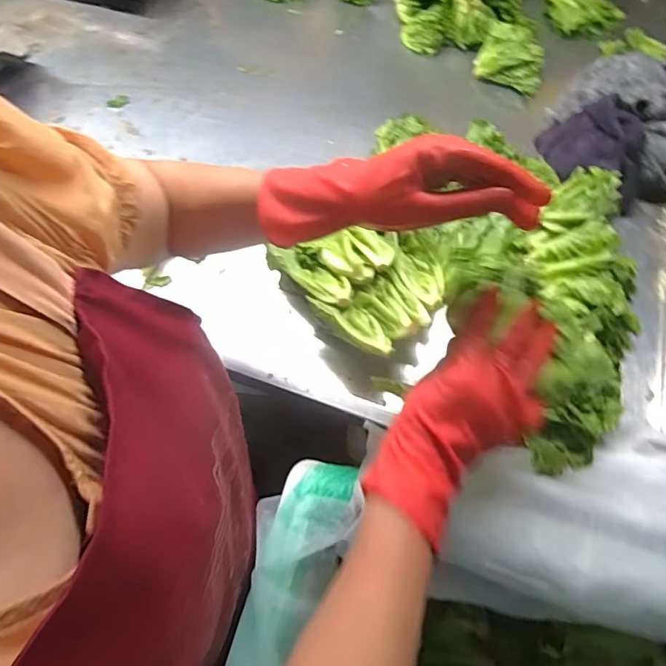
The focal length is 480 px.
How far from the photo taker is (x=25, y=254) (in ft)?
0.794

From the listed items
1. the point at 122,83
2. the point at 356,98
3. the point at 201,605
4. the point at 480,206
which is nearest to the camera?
the point at 201,605

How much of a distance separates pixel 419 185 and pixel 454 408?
161mm

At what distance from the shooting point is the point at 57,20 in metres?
0.980

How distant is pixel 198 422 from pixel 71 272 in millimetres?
120

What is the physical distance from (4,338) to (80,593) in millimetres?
112

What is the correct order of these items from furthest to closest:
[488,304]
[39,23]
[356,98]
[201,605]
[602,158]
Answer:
1. [39,23]
2. [356,98]
3. [602,158]
4. [488,304]
5. [201,605]

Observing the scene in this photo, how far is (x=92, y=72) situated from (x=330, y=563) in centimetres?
96.4

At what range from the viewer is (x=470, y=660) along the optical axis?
1.644 ft

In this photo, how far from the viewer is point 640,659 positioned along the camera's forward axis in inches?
18.34

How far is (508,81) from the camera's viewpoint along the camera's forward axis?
774 mm

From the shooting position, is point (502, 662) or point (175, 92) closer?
point (502, 662)

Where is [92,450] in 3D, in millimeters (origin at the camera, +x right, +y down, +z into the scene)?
(-116, 55, 251)

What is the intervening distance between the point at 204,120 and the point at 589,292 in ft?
2.204

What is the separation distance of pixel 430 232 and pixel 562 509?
13.23 inches

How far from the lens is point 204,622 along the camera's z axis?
0.285m

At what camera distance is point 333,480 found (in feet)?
1.435

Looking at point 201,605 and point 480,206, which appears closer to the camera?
point 201,605

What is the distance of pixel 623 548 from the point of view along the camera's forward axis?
1.307ft

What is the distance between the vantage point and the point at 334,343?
1.930ft

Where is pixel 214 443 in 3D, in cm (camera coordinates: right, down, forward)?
(-7.8, 7.1, 33.8)

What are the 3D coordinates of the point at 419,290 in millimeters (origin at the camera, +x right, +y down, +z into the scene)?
(103, -51, 555)

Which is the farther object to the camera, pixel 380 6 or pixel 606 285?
pixel 380 6
